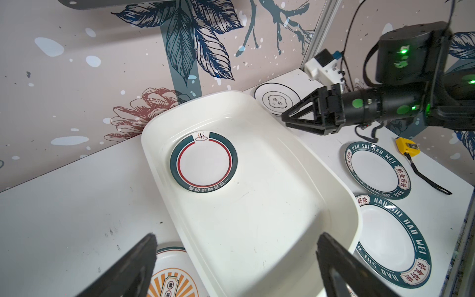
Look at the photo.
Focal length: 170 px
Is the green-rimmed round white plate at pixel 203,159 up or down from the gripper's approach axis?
Down
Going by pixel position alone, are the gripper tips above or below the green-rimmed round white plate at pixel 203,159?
Below
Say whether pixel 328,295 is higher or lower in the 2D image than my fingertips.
Lower
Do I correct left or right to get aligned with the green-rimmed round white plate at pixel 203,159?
Left
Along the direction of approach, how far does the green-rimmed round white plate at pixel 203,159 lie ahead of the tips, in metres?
0.319 m
